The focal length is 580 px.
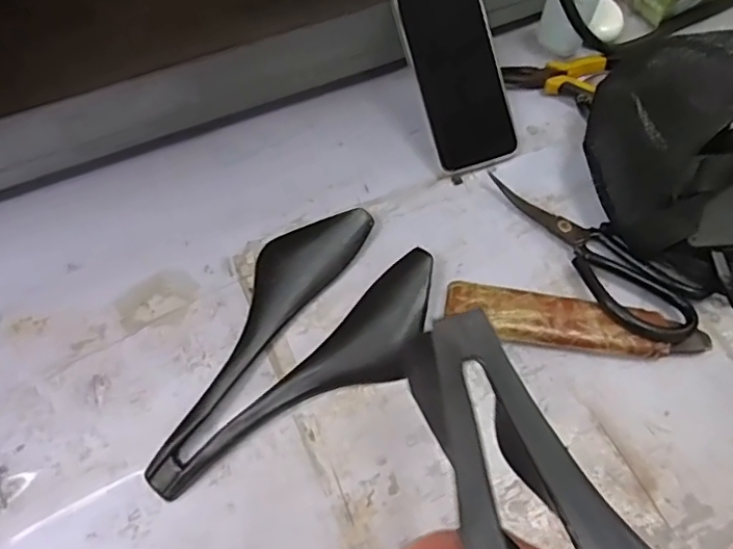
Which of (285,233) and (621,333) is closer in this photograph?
(621,333)

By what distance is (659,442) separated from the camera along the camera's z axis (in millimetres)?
399

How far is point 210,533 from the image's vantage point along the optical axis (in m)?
0.385

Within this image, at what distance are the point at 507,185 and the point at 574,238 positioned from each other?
2.88 inches

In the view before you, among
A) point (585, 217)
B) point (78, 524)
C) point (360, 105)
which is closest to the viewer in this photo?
point (78, 524)

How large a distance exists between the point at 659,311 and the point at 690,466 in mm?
108

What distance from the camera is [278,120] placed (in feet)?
1.734

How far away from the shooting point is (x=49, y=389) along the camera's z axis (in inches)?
16.80

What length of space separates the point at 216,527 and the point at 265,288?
0.160 meters

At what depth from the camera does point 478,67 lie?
48.2 cm

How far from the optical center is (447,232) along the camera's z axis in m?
0.475

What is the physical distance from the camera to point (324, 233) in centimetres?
46.0

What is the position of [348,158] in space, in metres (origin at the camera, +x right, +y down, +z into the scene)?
(-0.015, -0.103, 0.505)

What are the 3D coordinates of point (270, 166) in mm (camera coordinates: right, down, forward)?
(-84, -96, 509)

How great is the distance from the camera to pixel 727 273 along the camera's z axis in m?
0.412

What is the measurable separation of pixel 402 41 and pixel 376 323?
238mm

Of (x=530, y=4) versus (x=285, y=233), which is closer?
(x=285, y=233)

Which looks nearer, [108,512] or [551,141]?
[108,512]

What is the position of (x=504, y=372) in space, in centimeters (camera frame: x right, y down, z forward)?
(6.2, 4.3, 26.3)

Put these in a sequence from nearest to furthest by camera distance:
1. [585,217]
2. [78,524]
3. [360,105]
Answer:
[78,524], [585,217], [360,105]

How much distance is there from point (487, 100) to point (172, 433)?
1.165ft

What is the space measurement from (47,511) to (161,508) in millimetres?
71

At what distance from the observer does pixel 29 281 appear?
0.463 m
